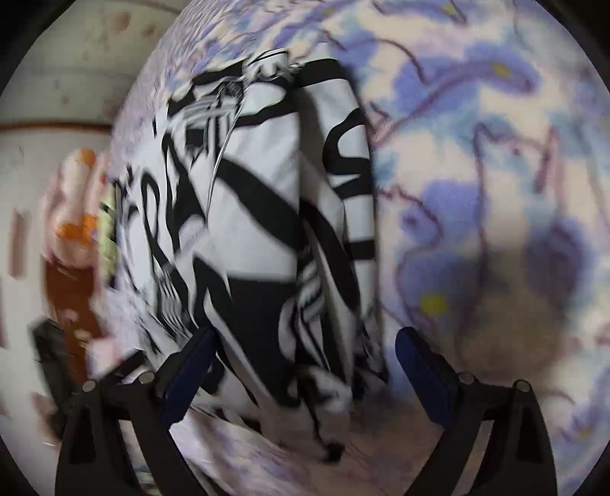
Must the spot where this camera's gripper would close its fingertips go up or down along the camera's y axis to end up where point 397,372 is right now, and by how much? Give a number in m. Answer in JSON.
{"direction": "down", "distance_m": 0.028}

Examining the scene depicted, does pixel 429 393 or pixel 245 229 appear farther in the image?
pixel 245 229

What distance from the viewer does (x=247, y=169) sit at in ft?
0.372

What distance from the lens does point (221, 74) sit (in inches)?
4.82

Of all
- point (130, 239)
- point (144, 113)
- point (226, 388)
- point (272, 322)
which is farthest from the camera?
point (144, 113)

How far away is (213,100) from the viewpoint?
124mm

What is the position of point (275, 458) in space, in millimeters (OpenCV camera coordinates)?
(-35, 217, 187)

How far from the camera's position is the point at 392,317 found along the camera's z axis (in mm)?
119

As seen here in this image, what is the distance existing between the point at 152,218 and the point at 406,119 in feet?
0.666

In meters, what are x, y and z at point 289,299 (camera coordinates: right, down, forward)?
(-0.008, 0.017, 0.106)

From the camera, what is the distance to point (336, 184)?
0.120 meters

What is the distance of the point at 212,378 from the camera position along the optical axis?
0.140m

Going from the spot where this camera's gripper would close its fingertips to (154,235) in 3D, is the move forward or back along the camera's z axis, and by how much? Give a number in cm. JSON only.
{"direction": "forward", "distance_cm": 3.7}

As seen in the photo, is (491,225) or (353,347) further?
(353,347)

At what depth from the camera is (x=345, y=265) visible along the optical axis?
0.115m

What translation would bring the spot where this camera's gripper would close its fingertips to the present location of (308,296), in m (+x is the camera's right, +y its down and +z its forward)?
(0.000, -0.020, -0.020)

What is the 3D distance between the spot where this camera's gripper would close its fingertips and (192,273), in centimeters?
7.8

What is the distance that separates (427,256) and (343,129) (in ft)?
0.269

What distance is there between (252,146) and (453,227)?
0.111 m

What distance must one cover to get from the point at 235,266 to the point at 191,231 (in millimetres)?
47

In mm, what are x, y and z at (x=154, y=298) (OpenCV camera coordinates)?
(-130, 31, 167)

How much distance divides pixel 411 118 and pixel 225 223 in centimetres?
11.6

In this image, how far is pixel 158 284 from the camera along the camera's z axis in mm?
161

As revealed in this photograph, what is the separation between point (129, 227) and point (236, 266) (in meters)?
0.188

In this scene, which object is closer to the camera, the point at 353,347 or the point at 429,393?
the point at 429,393

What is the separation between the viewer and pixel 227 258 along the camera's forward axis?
0.114 meters

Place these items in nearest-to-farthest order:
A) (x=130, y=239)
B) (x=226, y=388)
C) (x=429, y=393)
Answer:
(x=429, y=393)
(x=226, y=388)
(x=130, y=239)
